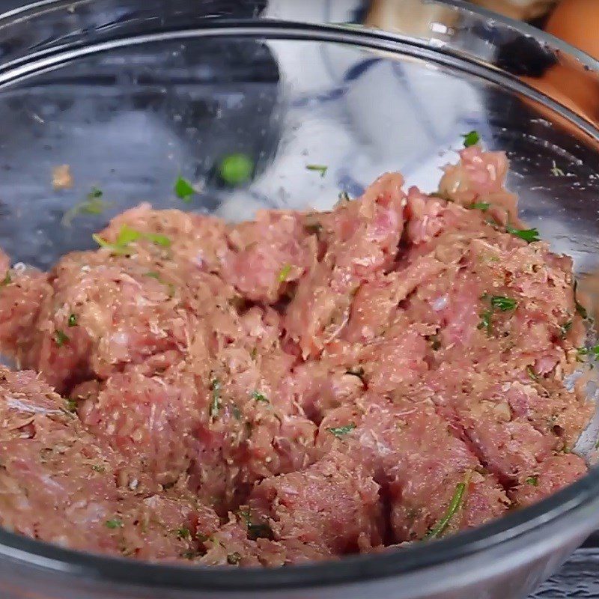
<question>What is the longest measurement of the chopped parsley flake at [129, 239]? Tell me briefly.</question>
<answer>It's 2.5 centimeters long.</answer>
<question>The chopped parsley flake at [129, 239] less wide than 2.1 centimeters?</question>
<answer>yes</answer>
